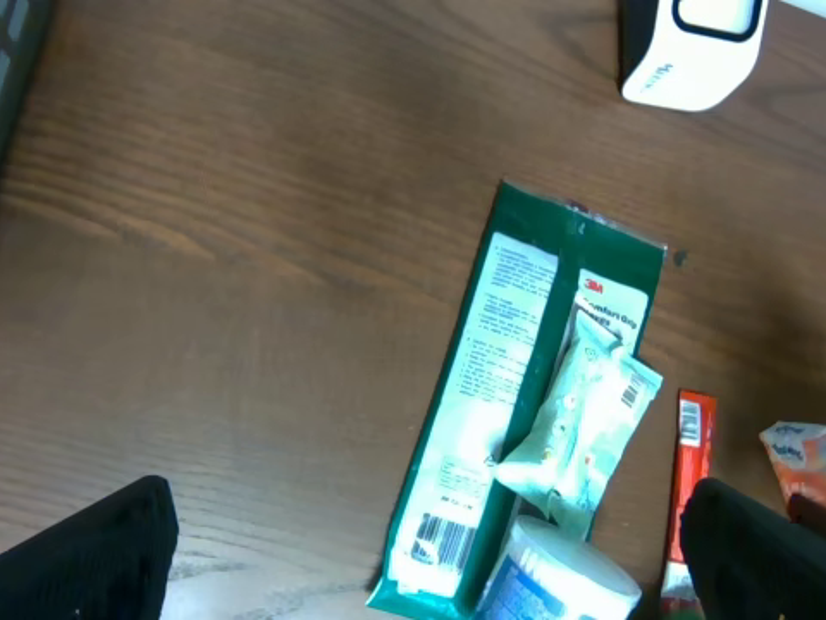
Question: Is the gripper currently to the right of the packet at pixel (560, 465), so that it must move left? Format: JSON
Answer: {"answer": false}

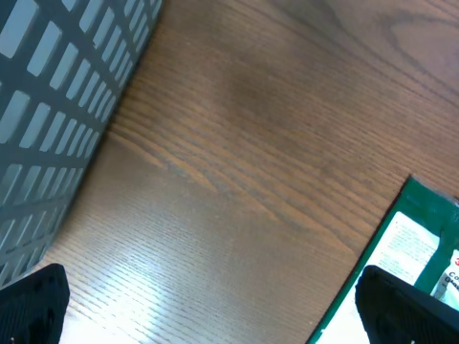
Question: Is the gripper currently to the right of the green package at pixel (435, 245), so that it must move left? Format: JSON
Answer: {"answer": false}

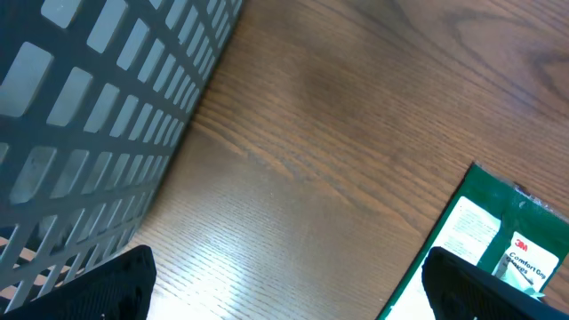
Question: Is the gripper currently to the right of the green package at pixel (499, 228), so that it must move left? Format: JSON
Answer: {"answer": false}

